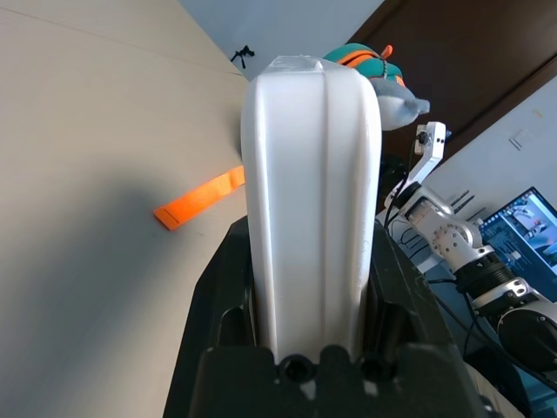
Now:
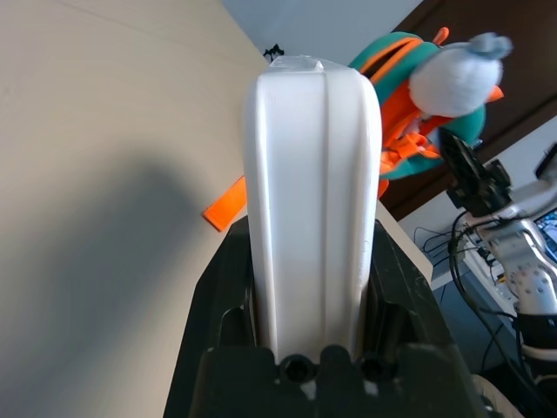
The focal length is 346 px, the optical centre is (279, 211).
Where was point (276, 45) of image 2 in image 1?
[246, 47]
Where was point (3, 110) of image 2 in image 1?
out of view
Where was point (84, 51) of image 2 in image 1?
[27, 54]
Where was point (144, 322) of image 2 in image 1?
[89, 326]
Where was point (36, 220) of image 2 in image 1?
out of view
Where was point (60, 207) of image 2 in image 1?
out of view
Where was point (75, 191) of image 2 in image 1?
[14, 196]
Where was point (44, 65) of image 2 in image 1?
out of view
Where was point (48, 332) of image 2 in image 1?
out of view
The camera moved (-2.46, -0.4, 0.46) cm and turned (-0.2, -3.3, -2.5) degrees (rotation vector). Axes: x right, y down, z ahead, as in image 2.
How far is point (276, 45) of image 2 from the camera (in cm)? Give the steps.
Match in image 1: (246, 47)
Lens distortion: small
With the camera's turn undone = (246, 47) rotated by (0.2, 3.3, 2.5) degrees = (273, 45)
Disparity in x = 273 - 276 = -3 px, too small to triangulate
Estimated depth ≈ 219.7 cm
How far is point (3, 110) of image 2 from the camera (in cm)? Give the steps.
Match in image 1: out of view, so can't triangulate
Estimated depth ≈ 23.4 cm
